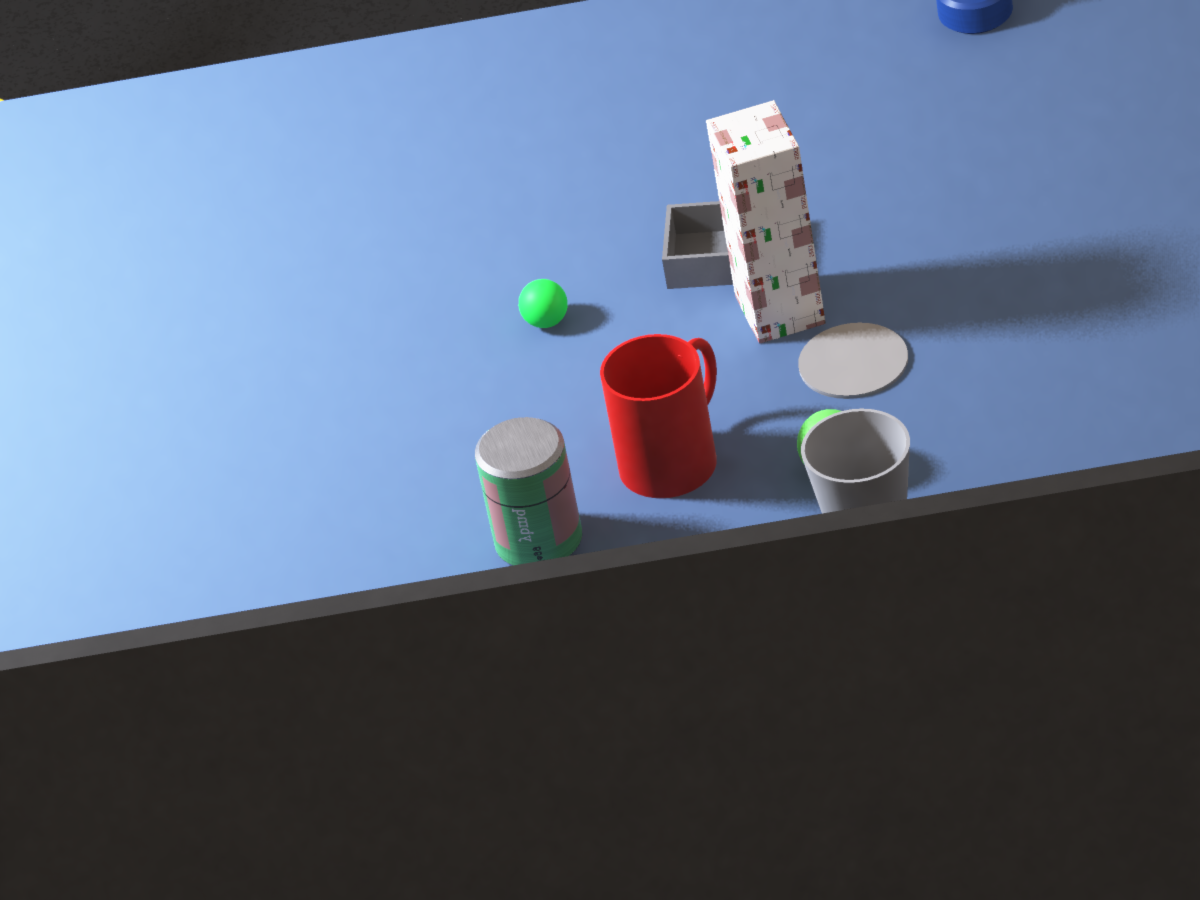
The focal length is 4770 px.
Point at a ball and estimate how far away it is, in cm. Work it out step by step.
Location: (543, 303)
Endpoints: (519, 303), (567, 303)
Apparent size = 567 - 519 = 48 px
Physical size ~ 4.2 cm
Distance from the camera = focal length * physical size / apparent size = 4770 * 4.2 / 48 = 417.4 cm
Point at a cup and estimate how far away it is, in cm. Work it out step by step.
Location: (857, 459)
Endpoints: (805, 466), (909, 449)
Apparent size = sqrt((909 - 805)**2 + (466 - 449)**2) = 105 px
Physical size ~ 8.5 cm
Distance from the camera = focal length * physical size / apparent size = 4770 * 8.5 / 105 = 386.1 cm
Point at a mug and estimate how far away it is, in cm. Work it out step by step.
Location: (661, 413)
Endpoints: (658, 334), (658, 497)
Apparent size = 497 - 334 = 163 px
Physical size ~ 13.6 cm
Distance from the camera = focal length * physical size / apparent size = 4770 * 13.6 / 163 = 398.0 cm
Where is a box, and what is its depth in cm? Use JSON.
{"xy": [766, 221], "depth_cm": 403.4}
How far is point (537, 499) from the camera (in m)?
3.891
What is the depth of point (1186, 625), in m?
3.533
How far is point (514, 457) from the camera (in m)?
3.886
